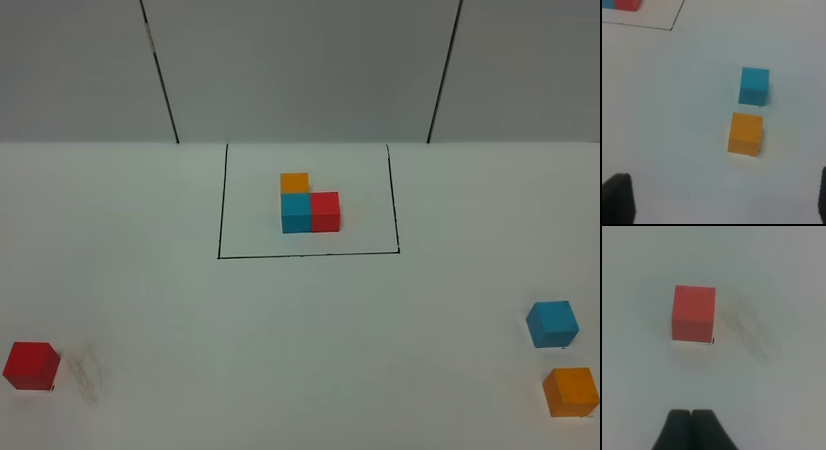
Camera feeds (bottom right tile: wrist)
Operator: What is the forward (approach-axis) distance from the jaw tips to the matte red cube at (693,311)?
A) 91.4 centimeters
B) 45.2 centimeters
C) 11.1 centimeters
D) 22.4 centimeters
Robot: D)
